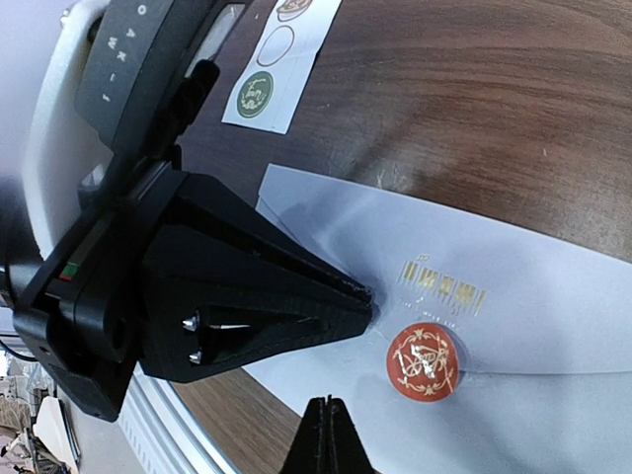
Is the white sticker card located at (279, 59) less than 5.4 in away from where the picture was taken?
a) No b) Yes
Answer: a)
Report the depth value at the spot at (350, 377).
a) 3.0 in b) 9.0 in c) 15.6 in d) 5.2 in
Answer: d)
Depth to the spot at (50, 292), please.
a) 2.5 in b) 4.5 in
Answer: a)
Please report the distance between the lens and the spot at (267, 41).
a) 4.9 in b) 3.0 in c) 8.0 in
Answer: c)
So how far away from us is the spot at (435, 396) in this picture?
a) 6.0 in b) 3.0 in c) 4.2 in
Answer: c)
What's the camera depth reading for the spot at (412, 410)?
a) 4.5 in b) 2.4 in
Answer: a)
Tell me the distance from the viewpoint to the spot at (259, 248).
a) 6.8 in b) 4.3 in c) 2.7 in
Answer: b)
